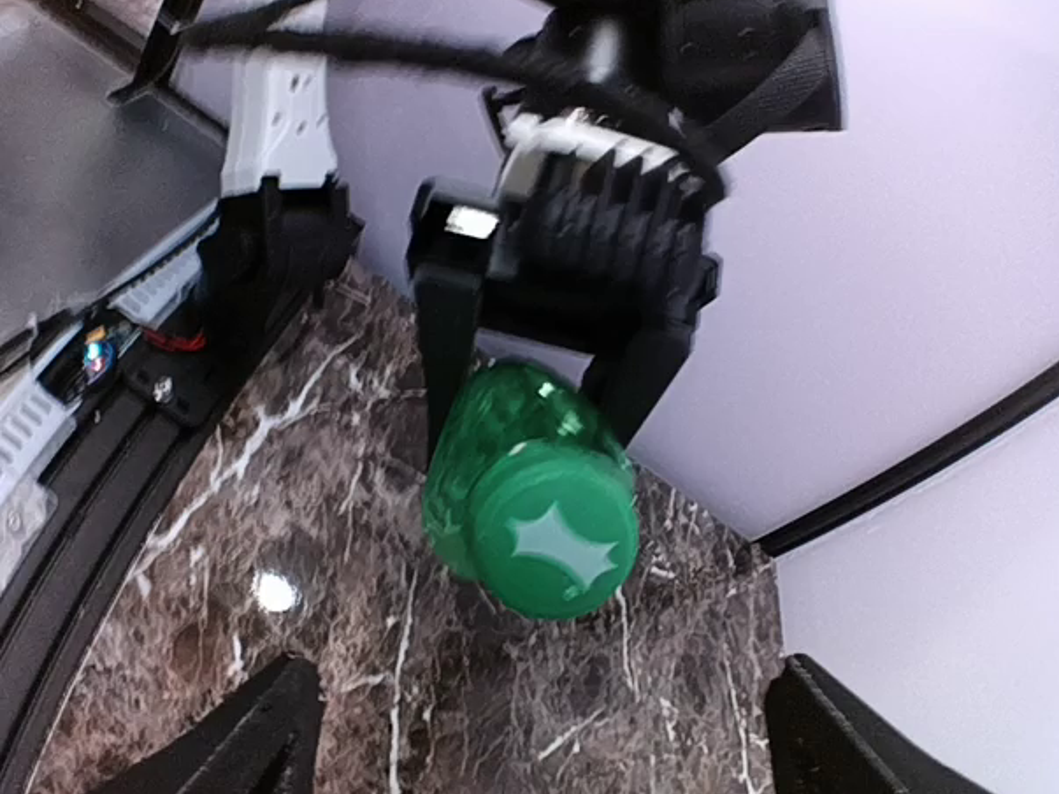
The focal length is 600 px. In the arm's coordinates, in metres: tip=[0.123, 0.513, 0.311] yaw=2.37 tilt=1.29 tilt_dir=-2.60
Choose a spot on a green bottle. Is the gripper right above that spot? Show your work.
Green bottle: at (529, 487)
Spot straight below the gripper: (198, 750)
Offset right in the picture ≈ -0.017 m (measured parallel to the ground, though from here the point appears right of the landing spot)
Offset up in the picture ≈ 0.029 m
Picture right, in the arm's axes = (cos(yaw), sin(yaw)) = (cos(2.37), sin(2.37)) = (-0.717, 0.697)
Picture up, in the arm's axes = (-sin(yaw), cos(yaw)) = (-0.697, -0.717)
Move = offset right × picture right + offset up × picture up = -0.017 × (-0.717, 0.697) + 0.029 × (-0.697, -0.717) = (-0.008, -0.033) m
New position = tip + move = (0.123, 0.513) + (-0.008, -0.033) = (0.115, 0.480) m
Length of the move = √((-0.008)² + (-0.033)²) = 0.034 m
Lined up (within 0.02 m)? 0.034 ≥ 0.02, so no
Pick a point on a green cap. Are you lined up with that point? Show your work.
Green cap: at (552, 517)
Spot straight below the gripper: (198, 750)
Offset right in the picture ≈ -0.011 m (measured parallel to the ground, though from here the point appears right of the landing spot)
Offset up in the picture ≈ 0.026 m
Picture right, in the arm's axes = (cos(yaw), sin(yaw)) = (cos(2.37), sin(2.37)) = (-0.717, 0.697)
Picture up, in the arm's axes = (-sin(yaw), cos(yaw)) = (-0.697, -0.717)
Move = offset right × picture right + offset up × picture up = -0.011 × (-0.717, 0.697) + 0.026 × (-0.697, -0.717) = (-0.010, -0.026) m
New position = tip + move = (0.123, 0.513) + (-0.010, -0.026) = (0.113, 0.487) m
Length of the move = √((-0.010)² + (-0.026)²) = 0.028 m
Lined up (within 0.02 m)? 0.028 ≥ 0.02, so no
